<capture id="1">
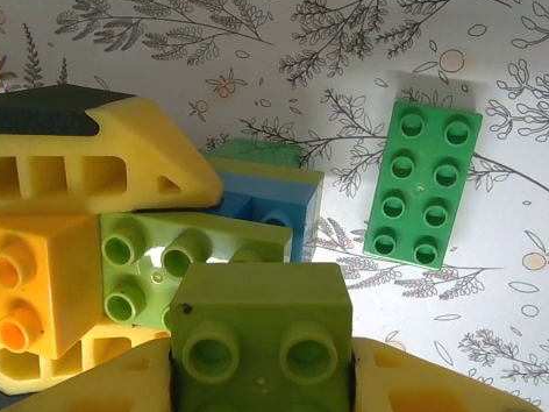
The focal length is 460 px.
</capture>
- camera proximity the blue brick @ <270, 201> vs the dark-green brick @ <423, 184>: blue brick
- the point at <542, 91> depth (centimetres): 17.4
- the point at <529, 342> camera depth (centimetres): 20.4
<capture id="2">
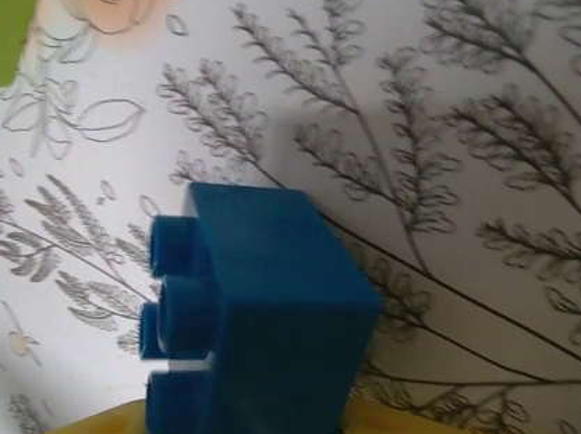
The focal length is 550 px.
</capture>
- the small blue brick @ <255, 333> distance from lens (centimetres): 6.3
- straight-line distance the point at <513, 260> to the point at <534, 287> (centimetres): 0.4
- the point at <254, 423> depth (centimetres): 7.1
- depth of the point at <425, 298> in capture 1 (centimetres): 21.0
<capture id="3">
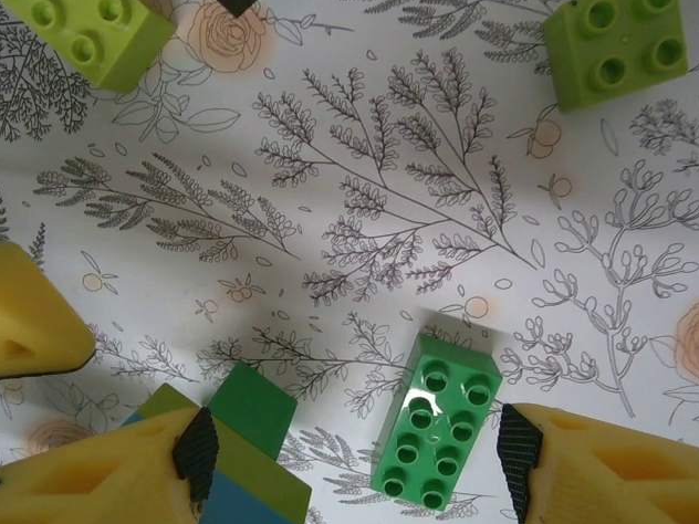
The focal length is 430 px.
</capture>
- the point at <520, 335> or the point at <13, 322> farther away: point at <520, 335>
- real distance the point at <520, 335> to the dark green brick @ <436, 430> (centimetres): 5.0
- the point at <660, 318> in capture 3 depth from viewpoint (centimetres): 16.5
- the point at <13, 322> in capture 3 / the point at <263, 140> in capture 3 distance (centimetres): 9.8
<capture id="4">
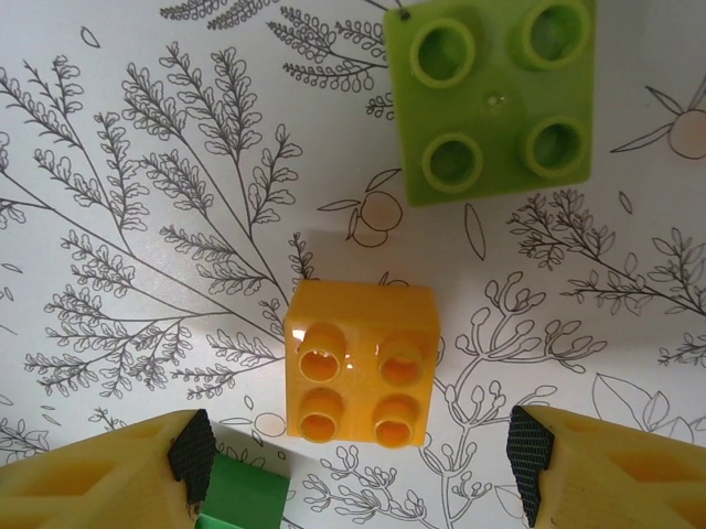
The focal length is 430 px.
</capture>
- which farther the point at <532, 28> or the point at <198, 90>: point at <198, 90>
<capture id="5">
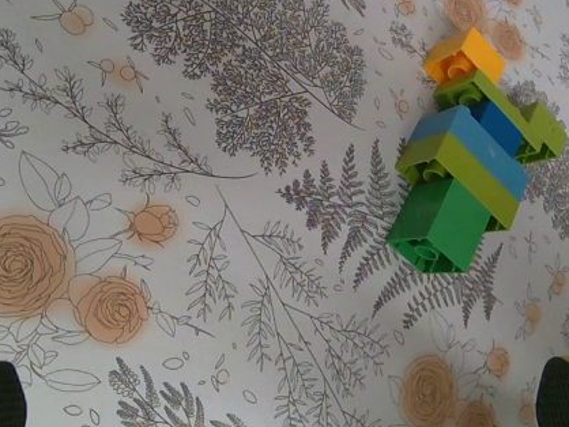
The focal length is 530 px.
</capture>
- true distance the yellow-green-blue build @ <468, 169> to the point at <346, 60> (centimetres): 8.8
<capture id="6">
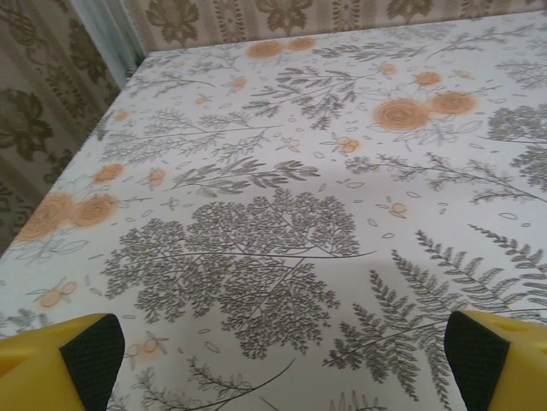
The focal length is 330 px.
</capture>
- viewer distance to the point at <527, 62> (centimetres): 27.4
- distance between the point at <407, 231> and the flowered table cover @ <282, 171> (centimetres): 9.3
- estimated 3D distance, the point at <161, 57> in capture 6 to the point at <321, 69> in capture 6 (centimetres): 19.8
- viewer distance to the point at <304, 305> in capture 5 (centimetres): 26.1
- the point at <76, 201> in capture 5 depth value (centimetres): 21.3
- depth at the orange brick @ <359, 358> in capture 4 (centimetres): 8.9
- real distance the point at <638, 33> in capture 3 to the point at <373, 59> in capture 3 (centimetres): 8.2
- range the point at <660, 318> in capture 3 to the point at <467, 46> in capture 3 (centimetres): 12.7
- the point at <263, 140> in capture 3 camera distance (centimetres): 16.3
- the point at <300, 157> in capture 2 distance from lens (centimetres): 8.9
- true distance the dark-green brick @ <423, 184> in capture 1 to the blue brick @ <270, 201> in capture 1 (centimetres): 7.4
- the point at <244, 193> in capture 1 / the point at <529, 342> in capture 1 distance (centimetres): 15.4
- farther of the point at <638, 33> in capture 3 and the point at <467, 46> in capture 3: point at <467, 46> in capture 3
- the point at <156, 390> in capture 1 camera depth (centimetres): 7.0
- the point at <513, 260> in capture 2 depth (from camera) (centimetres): 7.7
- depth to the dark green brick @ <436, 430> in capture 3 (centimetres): 16.3
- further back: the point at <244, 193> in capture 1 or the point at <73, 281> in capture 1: point at <244, 193> in capture 1
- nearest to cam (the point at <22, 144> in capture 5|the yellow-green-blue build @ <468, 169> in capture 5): point at <22, 144> in capture 5
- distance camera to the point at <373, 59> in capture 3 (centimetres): 15.3
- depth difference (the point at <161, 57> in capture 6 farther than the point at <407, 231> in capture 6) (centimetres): 20.1
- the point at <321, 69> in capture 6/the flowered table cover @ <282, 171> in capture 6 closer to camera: flowered table cover @ <282, 171> in capture 6
